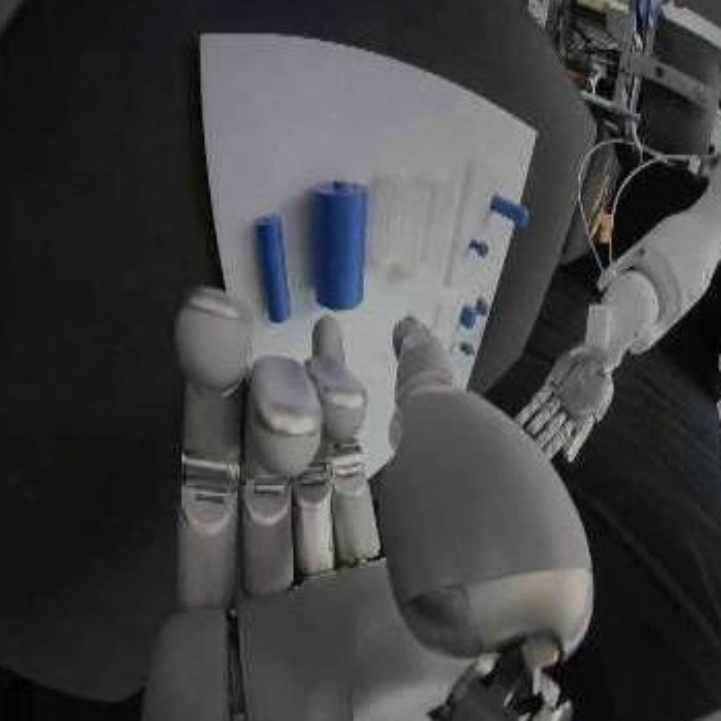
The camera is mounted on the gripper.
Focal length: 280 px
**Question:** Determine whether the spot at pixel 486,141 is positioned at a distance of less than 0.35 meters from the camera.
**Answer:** yes

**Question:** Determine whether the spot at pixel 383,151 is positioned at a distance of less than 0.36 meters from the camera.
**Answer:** yes

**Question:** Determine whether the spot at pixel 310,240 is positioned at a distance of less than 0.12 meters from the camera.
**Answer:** no

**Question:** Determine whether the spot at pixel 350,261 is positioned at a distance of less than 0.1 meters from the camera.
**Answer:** no

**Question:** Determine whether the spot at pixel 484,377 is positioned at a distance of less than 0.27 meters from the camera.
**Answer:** no

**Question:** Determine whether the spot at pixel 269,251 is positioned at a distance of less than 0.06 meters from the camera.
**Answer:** no

